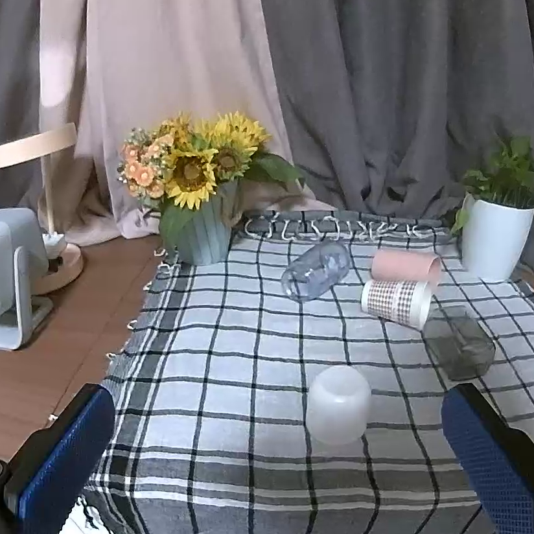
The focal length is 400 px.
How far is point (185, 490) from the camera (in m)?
0.33
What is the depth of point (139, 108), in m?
0.70
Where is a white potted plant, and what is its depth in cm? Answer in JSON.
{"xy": [496, 212], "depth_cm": 60.3}
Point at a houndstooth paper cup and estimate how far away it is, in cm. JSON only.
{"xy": [403, 302], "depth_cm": 53.4}
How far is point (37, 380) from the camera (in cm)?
45.0
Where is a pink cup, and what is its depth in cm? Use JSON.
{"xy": [392, 264], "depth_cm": 63.1}
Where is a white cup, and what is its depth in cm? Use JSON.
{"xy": [338, 396], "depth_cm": 36.4}
